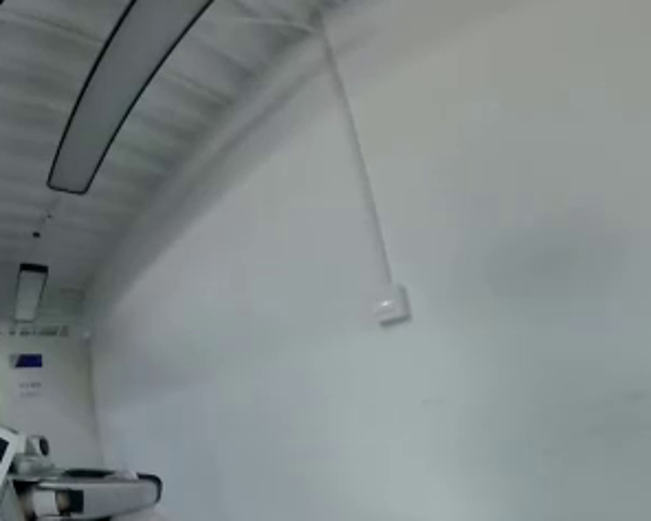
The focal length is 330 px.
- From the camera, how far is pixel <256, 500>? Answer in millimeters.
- About 997 millimeters from the camera.
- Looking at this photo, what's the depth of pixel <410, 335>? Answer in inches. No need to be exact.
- The depth is 32 inches.
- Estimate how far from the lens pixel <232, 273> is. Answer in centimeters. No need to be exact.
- Its depth is about 132 centimeters.
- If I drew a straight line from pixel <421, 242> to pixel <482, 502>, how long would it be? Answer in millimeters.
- Best guess: 647 millimeters.
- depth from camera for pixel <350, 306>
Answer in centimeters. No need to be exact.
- About 94 centimeters.
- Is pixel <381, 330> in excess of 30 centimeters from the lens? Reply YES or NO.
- YES
